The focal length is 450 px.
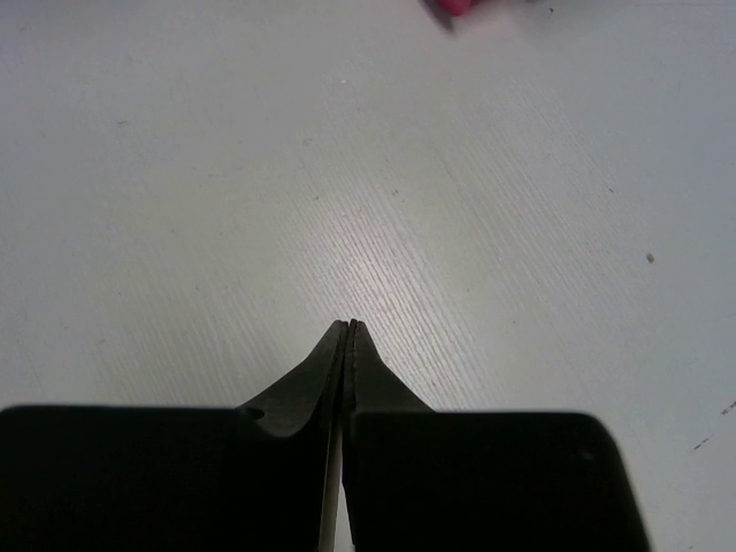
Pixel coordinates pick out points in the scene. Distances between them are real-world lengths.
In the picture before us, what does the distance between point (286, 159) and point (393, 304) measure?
0.398 feet

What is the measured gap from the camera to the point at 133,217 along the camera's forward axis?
28.6 cm

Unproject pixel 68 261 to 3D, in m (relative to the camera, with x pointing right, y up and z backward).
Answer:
(-0.186, 0.013, -0.276)

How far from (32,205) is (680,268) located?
17.19 inches

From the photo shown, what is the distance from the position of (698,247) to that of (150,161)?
38.7cm

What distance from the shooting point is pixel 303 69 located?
0.319 metres

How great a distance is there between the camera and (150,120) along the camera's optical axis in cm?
30.0

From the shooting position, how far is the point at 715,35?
36.1cm

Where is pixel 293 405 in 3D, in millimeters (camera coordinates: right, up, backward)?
(-13, -22, -80)

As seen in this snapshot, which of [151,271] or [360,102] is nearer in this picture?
[151,271]

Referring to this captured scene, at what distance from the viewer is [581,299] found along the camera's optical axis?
304 mm

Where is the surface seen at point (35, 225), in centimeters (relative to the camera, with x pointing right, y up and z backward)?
(-20.9, 3.6, -27.9)

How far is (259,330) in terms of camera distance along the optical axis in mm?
279

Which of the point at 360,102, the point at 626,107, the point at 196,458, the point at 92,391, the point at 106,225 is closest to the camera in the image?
the point at 196,458

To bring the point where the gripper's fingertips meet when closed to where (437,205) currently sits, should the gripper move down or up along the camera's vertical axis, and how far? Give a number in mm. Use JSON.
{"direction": "up", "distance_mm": 70}

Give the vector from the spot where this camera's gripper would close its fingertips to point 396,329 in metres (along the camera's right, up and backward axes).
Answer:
(0.024, -0.013, -0.138)

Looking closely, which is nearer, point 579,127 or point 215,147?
point 215,147

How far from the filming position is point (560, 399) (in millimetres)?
289

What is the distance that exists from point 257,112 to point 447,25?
6.29 inches

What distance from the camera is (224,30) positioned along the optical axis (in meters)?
0.319

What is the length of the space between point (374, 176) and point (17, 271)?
0.757ft

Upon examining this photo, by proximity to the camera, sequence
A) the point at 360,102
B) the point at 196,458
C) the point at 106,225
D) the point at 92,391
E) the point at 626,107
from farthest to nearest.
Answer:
the point at 626,107 → the point at 360,102 → the point at 106,225 → the point at 92,391 → the point at 196,458

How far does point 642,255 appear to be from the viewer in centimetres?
31.5

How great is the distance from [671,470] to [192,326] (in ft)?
1.043

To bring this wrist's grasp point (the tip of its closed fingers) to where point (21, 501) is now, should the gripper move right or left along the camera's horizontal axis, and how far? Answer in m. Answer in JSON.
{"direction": "left", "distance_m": 0.017}

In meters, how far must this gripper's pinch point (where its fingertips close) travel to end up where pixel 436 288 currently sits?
0.156

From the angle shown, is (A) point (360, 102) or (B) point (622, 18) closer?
(A) point (360, 102)
